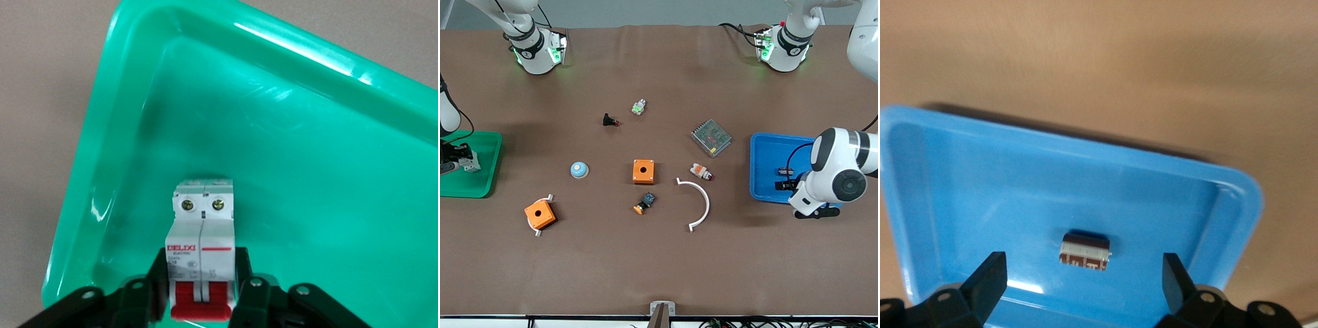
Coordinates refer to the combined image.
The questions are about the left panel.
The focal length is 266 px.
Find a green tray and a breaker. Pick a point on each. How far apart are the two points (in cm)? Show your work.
Green tray: at (328, 164), depth ≈ 18.5 cm
Breaker: at (202, 252), depth ≈ 13.6 cm
Gap in the image plane ≈ 9.7 cm
Depth gap = 18.5 - 13.6 = 4.9 cm
Straight-line distance = √(gap in the image plane² + depth gap²) = √(9.7² + 4.9²) = 10.9 cm
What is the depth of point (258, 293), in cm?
10.8
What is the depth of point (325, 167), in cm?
18.6
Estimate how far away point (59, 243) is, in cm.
18.5
